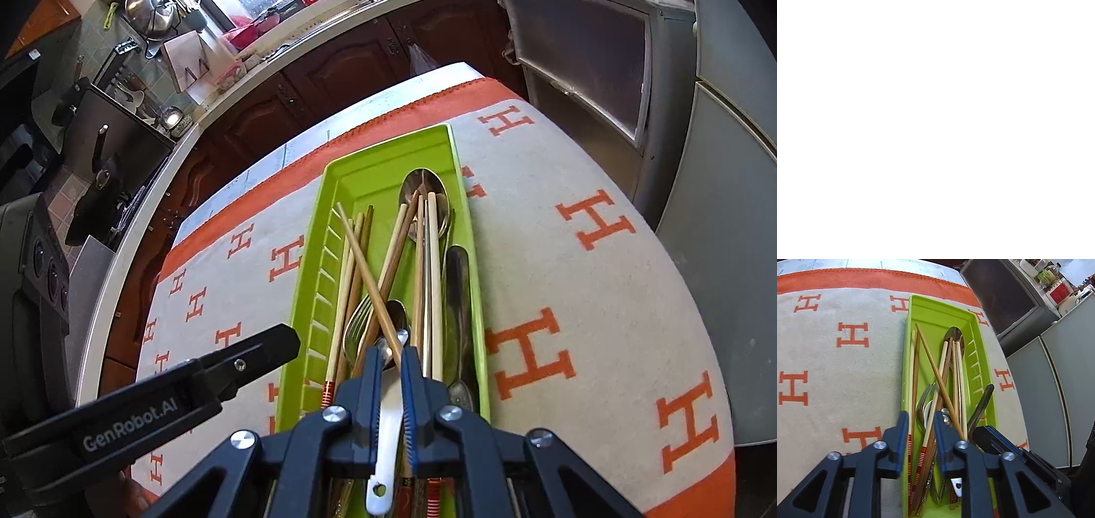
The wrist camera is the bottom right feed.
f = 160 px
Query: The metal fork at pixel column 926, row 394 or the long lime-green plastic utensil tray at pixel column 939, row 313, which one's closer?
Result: The metal fork sits closer.
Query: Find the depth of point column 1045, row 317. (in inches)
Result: 18.6 inches.
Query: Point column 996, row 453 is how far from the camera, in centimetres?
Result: 12.3 centimetres.
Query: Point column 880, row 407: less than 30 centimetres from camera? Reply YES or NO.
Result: YES.
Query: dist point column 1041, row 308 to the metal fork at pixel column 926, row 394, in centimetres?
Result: Around 59.8 centimetres.
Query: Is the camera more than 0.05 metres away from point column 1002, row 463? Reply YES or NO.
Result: YES.
